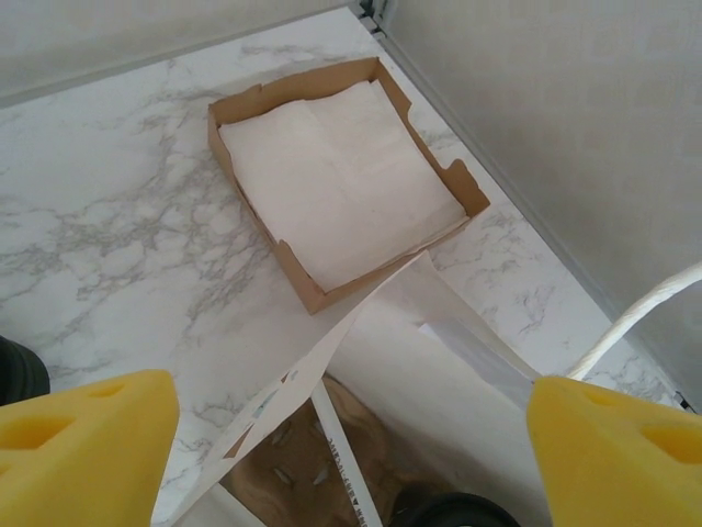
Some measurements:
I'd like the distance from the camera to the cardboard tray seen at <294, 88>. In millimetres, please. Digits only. 438
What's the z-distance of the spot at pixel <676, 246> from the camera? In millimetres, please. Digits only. 461
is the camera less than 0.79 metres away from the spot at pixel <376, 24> Yes.
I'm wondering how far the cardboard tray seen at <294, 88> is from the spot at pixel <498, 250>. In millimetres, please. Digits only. 282
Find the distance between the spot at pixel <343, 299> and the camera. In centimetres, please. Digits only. 41.2
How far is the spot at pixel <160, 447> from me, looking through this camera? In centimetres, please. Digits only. 8.8
